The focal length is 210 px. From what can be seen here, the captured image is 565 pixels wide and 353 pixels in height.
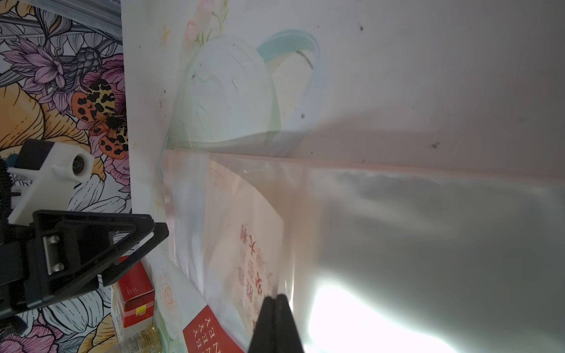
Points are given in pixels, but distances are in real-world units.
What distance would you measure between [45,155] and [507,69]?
338 mm

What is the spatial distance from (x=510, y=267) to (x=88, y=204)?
0.604 meters

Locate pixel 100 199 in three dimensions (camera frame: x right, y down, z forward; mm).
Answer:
(-396, 47, 442)

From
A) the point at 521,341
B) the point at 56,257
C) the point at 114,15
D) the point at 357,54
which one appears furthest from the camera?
the point at 114,15

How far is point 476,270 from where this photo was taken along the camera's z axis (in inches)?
3.22

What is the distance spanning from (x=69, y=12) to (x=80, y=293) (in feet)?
1.571

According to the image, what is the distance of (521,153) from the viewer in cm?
8.0

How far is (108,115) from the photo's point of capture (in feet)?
1.453

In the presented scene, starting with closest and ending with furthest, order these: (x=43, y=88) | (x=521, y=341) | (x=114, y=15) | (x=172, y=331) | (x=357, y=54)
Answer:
(x=521, y=341) < (x=357, y=54) < (x=172, y=331) < (x=43, y=88) < (x=114, y=15)

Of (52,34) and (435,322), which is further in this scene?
(52,34)

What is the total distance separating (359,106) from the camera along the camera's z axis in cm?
11.7

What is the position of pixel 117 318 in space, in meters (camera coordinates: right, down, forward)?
(-0.307, 0.247, 0.373)

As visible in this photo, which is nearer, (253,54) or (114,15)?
(253,54)

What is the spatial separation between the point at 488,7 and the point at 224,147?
0.177 meters

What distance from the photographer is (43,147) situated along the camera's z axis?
0.664ft

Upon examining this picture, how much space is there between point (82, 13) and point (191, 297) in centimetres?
52.1

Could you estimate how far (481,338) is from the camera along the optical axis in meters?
0.082

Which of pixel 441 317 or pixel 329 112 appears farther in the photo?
pixel 329 112

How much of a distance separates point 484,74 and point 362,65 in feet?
0.161

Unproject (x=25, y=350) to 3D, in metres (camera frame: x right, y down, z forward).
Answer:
(-0.490, 0.309, 0.370)

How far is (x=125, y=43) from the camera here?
379 mm

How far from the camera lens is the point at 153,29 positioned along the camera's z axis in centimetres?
29.3

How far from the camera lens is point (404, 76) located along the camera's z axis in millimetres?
103
